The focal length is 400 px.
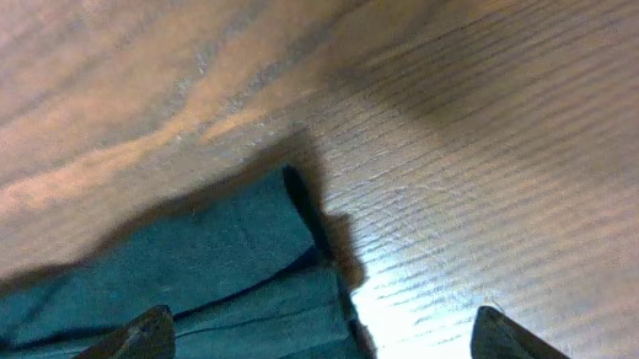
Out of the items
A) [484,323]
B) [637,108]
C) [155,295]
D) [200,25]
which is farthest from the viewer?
[155,295]

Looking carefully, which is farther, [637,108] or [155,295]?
[155,295]

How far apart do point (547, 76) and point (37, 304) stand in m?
0.26

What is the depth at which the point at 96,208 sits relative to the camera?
0.19 metres

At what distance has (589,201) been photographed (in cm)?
14.6

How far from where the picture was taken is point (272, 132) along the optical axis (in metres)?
0.17

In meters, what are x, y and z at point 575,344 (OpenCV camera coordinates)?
(0.102, 0.066, 0.154)

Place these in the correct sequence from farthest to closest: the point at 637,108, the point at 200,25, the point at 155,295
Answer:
the point at 155,295
the point at 200,25
the point at 637,108

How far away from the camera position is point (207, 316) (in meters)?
0.18

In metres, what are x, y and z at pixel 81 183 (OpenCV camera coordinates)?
(-0.112, 0.002, 0.187)

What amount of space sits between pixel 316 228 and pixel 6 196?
0.16 metres

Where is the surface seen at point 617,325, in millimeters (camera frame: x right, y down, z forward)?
(115, 56, 150)

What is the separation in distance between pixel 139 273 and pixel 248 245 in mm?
58

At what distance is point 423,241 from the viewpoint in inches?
6.30

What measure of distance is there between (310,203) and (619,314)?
0.13 m

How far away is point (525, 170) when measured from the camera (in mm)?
149

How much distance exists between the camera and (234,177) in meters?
0.17

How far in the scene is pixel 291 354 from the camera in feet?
0.58

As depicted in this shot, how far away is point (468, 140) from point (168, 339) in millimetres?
121

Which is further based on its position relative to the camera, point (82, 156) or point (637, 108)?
point (82, 156)

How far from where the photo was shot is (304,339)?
17.6 centimetres

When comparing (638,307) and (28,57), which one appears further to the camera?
(28,57)
